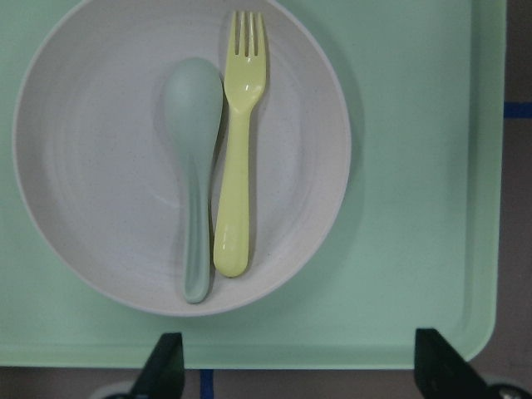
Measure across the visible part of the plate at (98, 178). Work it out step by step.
Actual span ≈ 19.7 cm
Edges: (14, 157), (349, 157)
Span in pixels = 349 - 14 = 335 px
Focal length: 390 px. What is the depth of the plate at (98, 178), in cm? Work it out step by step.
Distance from the camera = focal length × actual span / span in pixels = 390 × 19.7 / 335 = 22.9 cm
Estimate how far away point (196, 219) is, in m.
0.25
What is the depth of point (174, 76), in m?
0.23
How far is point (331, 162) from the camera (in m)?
0.23
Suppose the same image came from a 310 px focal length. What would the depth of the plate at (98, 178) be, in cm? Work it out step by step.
Distance from the camera = focal length × actual span / span in pixels = 310 × 19.7 / 335 = 18.2 cm
